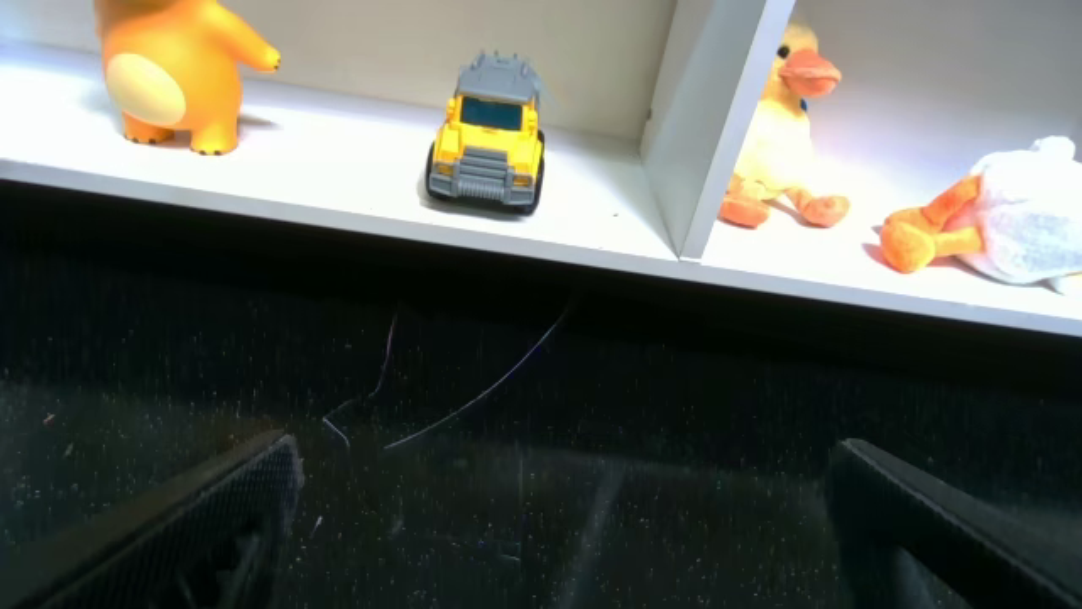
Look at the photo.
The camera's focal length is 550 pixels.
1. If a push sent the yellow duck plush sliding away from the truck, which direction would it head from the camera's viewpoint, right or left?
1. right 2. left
1
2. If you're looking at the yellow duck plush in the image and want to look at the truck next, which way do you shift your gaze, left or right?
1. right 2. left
2
